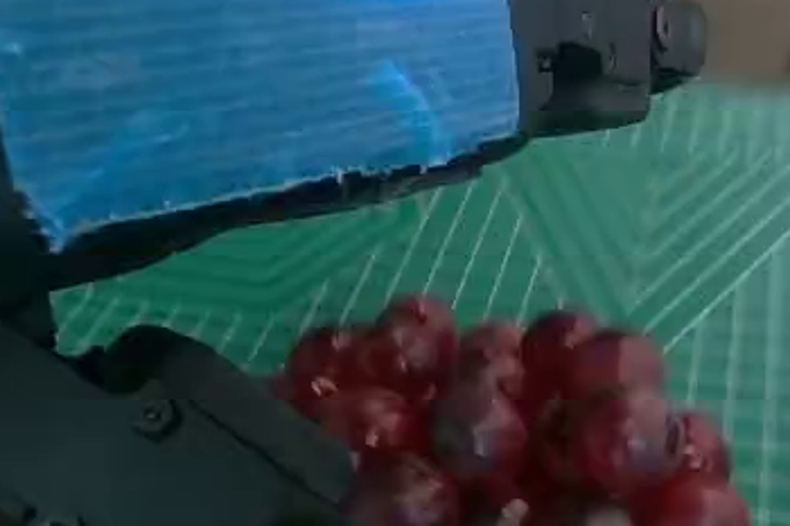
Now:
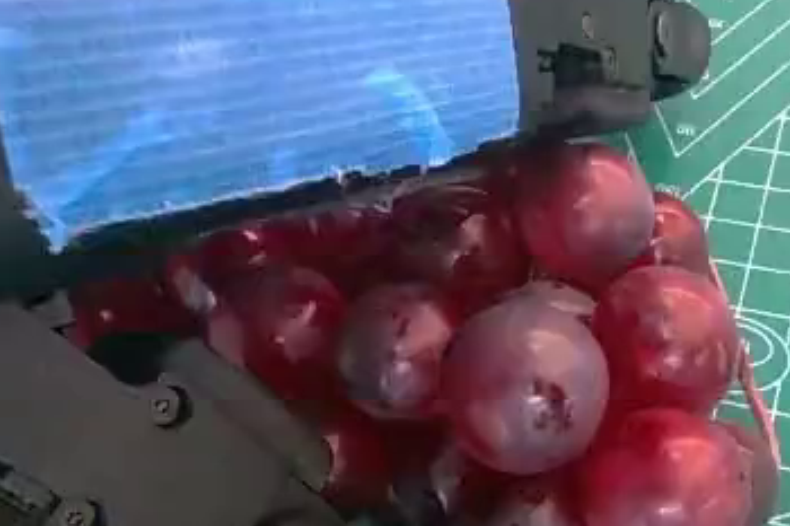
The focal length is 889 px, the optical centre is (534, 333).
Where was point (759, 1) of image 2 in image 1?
[669, 237]
